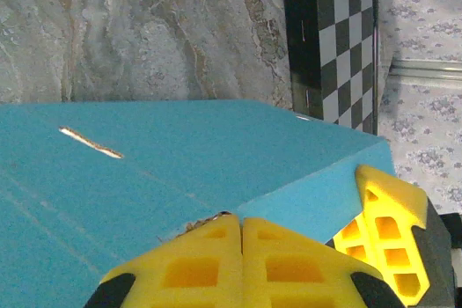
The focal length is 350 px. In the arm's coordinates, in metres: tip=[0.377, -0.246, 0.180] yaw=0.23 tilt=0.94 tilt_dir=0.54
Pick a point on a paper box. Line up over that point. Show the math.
Paper box: pixel (123, 192)
Spot straight below the gripper: (192, 214)
Offset right in the image ≈ -0.010 m
Offset up in the image ≈ 0.005 m
Image right, in the arm's axes = (cos(yaw), sin(yaw)) = (cos(0.23), sin(0.23)) = (0.974, 0.228)
Image up, in the arm's axes = (-sin(yaw), cos(yaw)) = (-0.228, 0.974)
Move = offset right × image right + offset up × image up = -0.010 × (0.974, 0.228) + 0.005 × (-0.228, 0.974) = (-0.011, 0.003) m
Goal = tip + move = (0.377, -0.246) + (-0.011, 0.003) = (0.366, -0.243) m
Length of the move = √((-0.011)² + 0.003²) = 0.011 m
Lined up before the move (within 0.02 m)? 0.011 < 0.02, so yes
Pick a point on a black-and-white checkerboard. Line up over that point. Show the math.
Black-and-white checkerboard: pixel (343, 42)
Spot straight below the gripper: (192, 214)
Offset right in the image ≈ 0.353 m
Offset up in the image ≈ 0.044 m
Image right, in the arm's axes = (cos(yaw), sin(yaw)) = (cos(0.23), sin(0.23)) = (0.974, 0.228)
Image up, in the arm's axes = (-sin(yaw), cos(yaw)) = (-0.228, 0.974)
Move = offset right × image right + offset up × image up = 0.353 × (0.974, 0.228) + 0.044 × (-0.228, 0.974) = (0.334, 0.123) m
Goal = tip + move = (0.377, -0.246) + (0.334, 0.123) = (0.711, -0.123) m
Length of the move = √(0.334² + 0.123²) = 0.356 m
Lined up before the move (within 0.02 m)? 0.356 ≥ 0.02, so no
